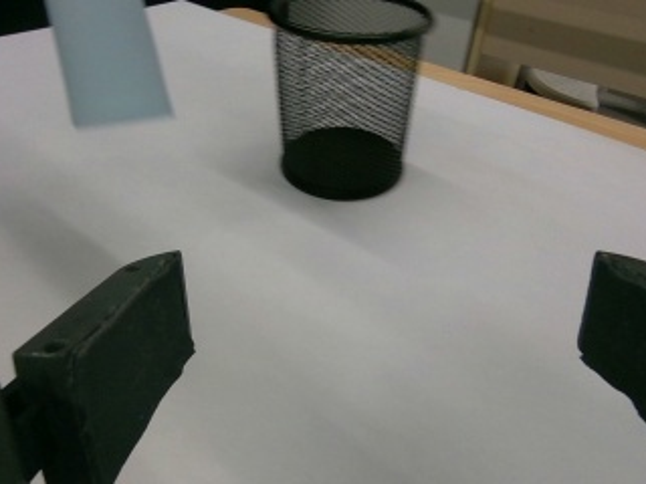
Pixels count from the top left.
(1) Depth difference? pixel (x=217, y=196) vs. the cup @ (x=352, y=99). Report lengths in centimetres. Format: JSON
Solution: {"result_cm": 4.1}
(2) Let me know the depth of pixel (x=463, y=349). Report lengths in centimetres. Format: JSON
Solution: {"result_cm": 19.1}
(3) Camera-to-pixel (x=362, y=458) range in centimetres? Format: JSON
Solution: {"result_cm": 15.6}
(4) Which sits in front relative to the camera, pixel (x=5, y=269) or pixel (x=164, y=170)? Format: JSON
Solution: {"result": "pixel (x=5, y=269)"}
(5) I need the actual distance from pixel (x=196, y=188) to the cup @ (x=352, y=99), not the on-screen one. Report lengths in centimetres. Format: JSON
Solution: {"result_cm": 11.2}
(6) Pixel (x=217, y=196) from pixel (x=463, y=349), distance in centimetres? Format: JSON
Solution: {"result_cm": 16.7}
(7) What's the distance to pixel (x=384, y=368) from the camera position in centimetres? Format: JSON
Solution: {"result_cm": 18.4}
